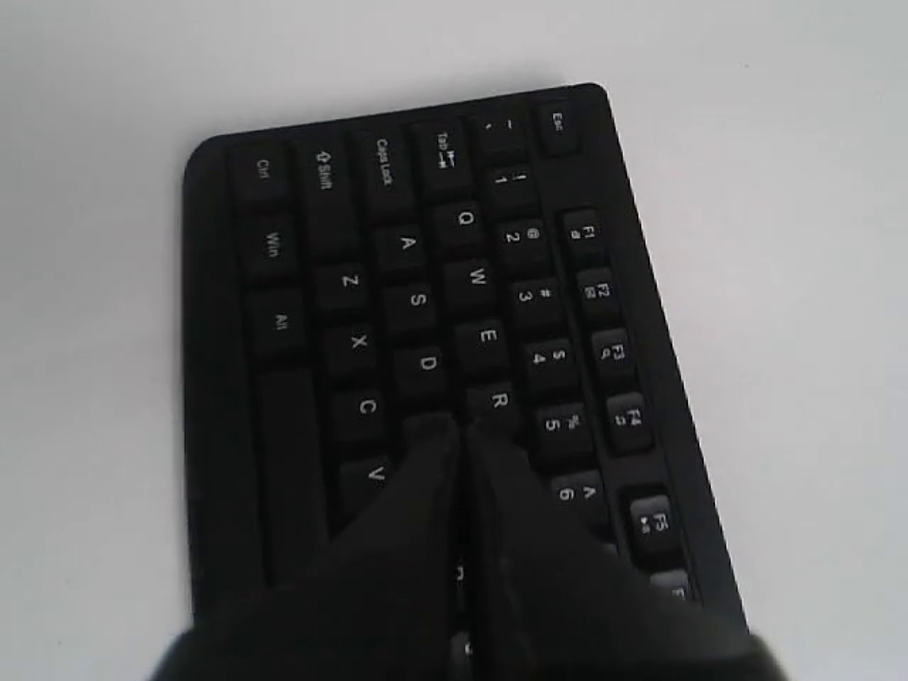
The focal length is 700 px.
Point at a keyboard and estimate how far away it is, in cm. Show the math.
Position in the image: (389, 268)
Edge pixels: (185, 376), (673, 352)
Apparent size = sqrt((673 - 185)^2 + (376 - 352)^2) = 489 px
True size: about 14.4 cm
Depth = focal length * true size / apparent size = 700 * 14.4 / 489 = 20.6 cm
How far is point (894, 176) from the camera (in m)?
0.251
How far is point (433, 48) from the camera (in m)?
0.251
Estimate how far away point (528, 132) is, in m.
0.225
